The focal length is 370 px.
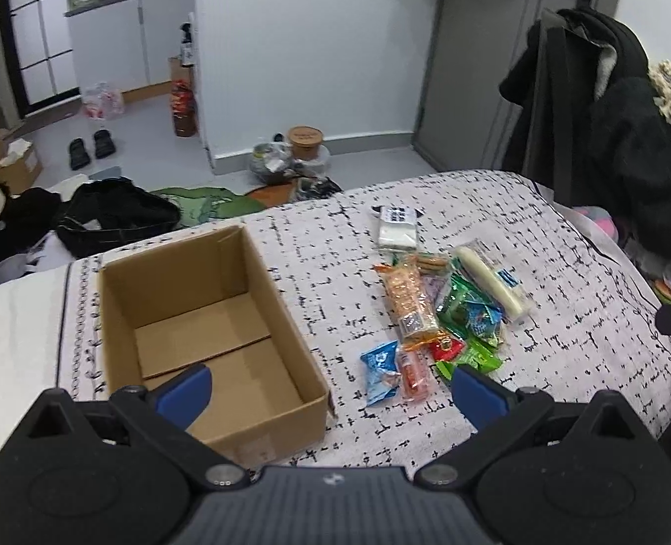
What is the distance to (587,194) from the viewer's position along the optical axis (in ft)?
1.704

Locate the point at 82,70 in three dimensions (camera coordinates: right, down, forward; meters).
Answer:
(-1.635, -1.324, 1.690)

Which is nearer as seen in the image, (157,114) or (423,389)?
(423,389)

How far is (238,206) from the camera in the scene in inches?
49.74

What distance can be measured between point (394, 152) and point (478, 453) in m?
1.701

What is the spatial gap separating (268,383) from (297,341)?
9.3 cm

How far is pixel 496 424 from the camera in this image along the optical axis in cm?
7.5

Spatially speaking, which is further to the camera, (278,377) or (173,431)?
(278,377)

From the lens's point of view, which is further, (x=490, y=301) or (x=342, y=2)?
(x=342, y=2)

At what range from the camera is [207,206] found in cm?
125.8

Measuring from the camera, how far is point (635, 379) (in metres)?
0.335

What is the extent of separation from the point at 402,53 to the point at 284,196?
0.799 m

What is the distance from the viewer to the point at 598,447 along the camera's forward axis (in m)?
0.055

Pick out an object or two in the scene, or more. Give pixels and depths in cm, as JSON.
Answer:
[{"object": "open cardboard box", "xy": [199, 326], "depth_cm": 37.8}]

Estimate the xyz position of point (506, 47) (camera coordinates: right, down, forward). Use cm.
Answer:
(59.0, -77.7, 98.9)

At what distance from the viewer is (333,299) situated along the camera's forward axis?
428 mm

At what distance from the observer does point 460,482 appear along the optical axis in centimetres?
5.6
